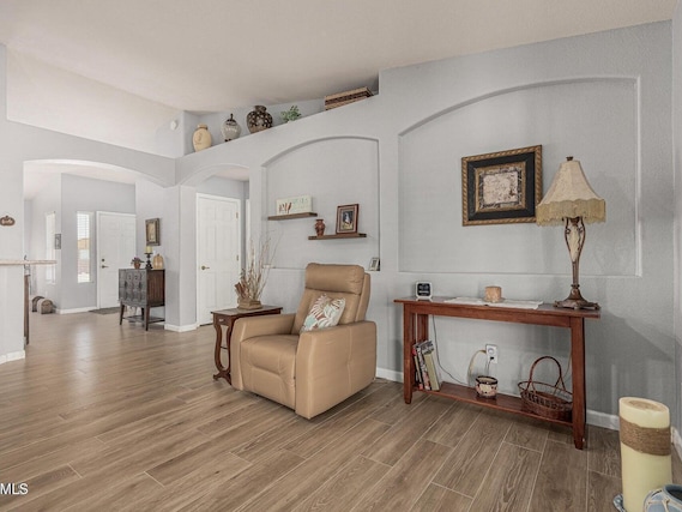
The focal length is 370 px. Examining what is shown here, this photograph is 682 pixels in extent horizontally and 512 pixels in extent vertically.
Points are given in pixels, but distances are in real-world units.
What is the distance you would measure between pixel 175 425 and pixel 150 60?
3418 mm

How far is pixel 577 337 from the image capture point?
2195mm

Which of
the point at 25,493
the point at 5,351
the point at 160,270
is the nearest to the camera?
the point at 25,493

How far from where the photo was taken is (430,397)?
9.83 feet

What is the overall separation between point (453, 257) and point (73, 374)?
12.1 feet

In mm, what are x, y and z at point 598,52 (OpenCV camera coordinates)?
(1753, -1390, 2576)

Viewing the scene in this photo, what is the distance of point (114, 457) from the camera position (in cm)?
200

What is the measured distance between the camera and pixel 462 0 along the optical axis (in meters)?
2.48

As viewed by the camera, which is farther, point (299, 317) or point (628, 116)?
point (299, 317)

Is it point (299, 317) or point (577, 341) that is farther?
point (299, 317)

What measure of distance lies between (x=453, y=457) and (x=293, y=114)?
3.64 metres

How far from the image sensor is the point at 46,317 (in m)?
6.91

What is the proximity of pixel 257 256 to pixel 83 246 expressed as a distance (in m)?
5.53

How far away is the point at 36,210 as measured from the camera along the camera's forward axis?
863 centimetres

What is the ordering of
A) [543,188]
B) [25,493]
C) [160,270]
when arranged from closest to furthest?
[25,493] < [543,188] < [160,270]

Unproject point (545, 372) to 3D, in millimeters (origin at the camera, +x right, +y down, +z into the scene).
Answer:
(1485, 845, 2729)

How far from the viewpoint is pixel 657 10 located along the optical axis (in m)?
2.33

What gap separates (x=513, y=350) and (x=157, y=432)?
258cm

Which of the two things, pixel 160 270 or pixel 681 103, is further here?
pixel 160 270

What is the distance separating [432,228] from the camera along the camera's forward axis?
328 cm

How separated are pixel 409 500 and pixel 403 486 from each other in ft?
0.36

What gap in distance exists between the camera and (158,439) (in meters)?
2.22

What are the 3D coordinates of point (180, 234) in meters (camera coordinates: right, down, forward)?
(-2.43, -0.33, 5.43)
